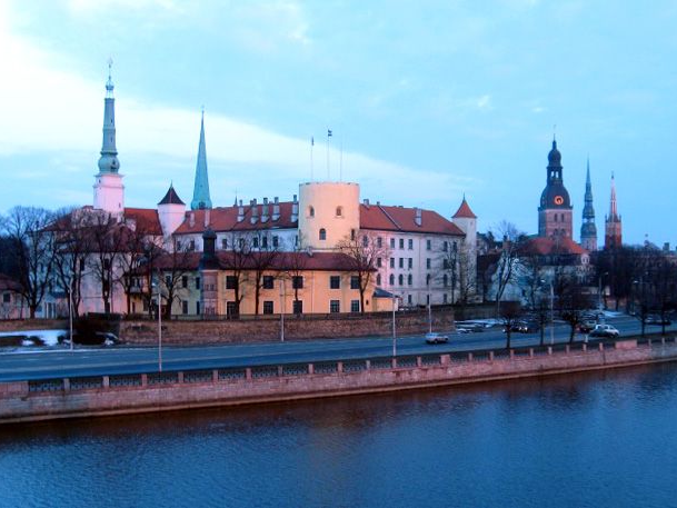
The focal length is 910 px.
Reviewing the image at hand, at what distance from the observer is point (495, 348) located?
66465 mm

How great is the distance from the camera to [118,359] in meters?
55.8

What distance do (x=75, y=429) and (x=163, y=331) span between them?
2845 centimetres

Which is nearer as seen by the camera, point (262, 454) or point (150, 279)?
point (262, 454)

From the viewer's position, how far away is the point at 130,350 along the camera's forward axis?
206ft

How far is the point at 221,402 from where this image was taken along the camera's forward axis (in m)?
46.0

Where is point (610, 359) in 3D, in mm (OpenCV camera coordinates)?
(20155, 7816, 66938)

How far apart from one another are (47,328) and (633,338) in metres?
47.3

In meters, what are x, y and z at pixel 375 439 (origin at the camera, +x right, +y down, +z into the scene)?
(1.66, 8.39, 40.93)

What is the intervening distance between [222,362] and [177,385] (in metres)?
10.2

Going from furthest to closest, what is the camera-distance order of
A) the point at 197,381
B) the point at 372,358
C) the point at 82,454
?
the point at 372,358 > the point at 197,381 > the point at 82,454

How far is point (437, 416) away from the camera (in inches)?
1815

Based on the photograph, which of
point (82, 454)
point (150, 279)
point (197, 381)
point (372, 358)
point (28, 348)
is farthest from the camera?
point (150, 279)

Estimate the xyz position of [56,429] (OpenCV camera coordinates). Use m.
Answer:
(-12.55, 7.81, 40.29)

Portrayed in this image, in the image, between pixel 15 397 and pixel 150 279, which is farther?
pixel 150 279

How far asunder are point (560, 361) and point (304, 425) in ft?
85.7

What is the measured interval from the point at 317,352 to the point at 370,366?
32.1 ft

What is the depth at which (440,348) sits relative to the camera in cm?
6591

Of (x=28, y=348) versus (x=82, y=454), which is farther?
(x=28, y=348)

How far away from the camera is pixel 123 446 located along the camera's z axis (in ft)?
125

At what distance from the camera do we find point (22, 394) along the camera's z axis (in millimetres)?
40575

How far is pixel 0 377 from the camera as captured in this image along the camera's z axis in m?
45.9

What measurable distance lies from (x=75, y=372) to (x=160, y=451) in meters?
13.1
